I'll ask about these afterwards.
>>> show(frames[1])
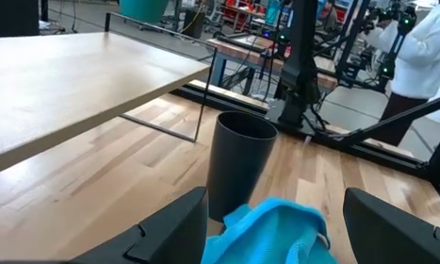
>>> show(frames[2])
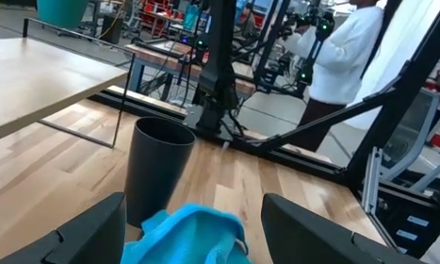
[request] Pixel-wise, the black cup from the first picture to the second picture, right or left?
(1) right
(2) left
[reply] 2
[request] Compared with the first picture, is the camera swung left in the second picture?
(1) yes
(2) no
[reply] 2
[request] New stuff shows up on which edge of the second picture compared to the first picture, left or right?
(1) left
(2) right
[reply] 2
